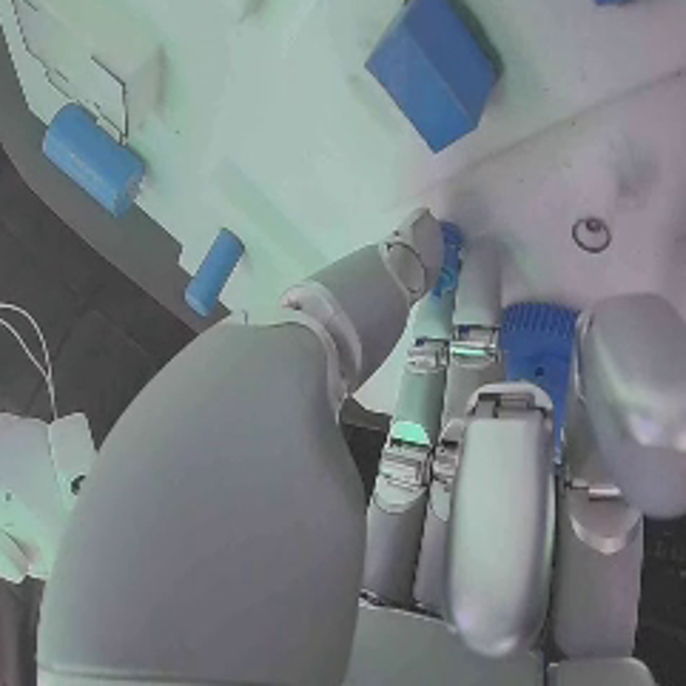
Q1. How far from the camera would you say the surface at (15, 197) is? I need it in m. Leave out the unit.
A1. 0.978

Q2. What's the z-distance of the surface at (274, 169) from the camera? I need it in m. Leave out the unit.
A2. 0.150

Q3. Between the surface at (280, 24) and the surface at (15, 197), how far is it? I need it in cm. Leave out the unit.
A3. 141.5

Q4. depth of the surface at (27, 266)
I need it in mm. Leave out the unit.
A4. 1021

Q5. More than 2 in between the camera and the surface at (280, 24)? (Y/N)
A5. Y.

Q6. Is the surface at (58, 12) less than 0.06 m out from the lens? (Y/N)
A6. N.

